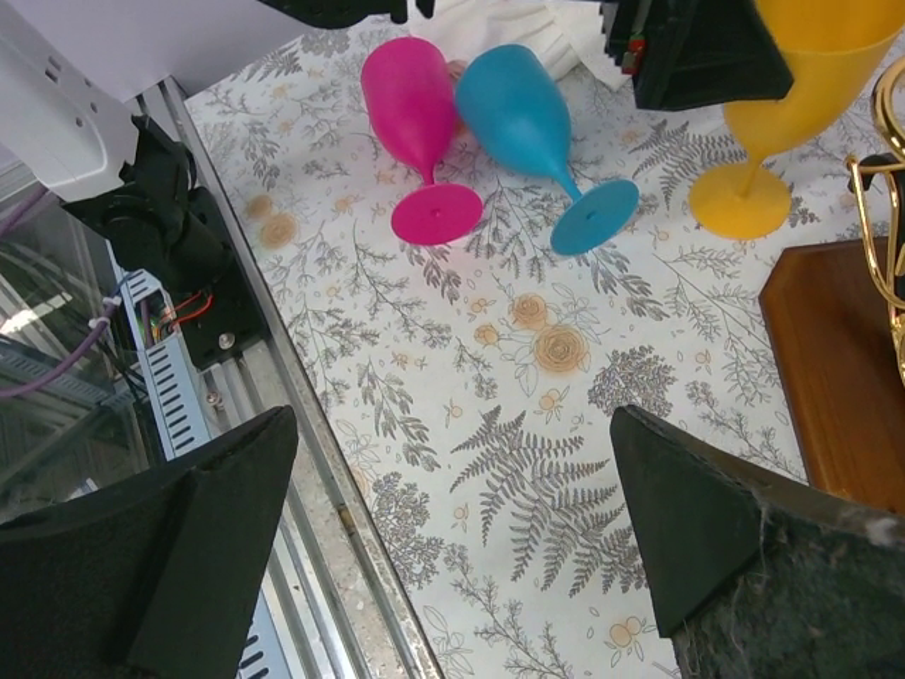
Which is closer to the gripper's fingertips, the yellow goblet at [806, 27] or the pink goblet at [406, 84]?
yellow goblet
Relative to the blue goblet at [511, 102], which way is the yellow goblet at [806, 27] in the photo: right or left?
right
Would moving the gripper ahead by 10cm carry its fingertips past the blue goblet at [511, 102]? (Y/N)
N.
